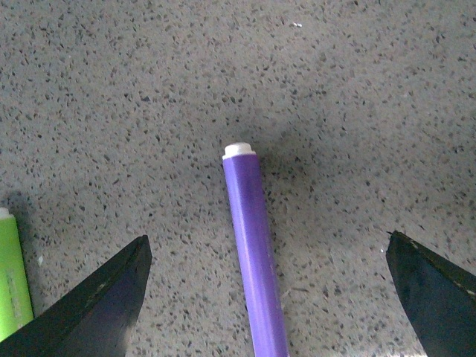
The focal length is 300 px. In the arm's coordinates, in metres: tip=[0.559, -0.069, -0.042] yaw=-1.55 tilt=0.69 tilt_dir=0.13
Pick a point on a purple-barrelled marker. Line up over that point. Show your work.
Purple-barrelled marker: pixel (240, 159)
Where the gripper would land: (262, 242)
Error right in the picture ≈ -0.010 m
Error up in the picture ≈ 0.036 m
Picture right, in the arm's axes = (cos(yaw), sin(yaw)) = (cos(-1.55), sin(-1.55)) = (0.021, -1.000)
Picture up, in the arm's axes = (-sin(yaw), cos(yaw)) = (1.000, 0.021)
Move = error right × picture right + error up × picture up = -0.010 × (0.021, -1.000) + 0.036 × (1.000, 0.021) = (0.036, 0.011) m
Goal = tip + move = (0.559, -0.069) + (0.036, 0.011) = (0.595, -0.058) m
Distance to move = √(0.036² + 0.011²) = 0.038 m
Lined up before moving (within 0.02 m)? 0.038 ≥ 0.02, so no
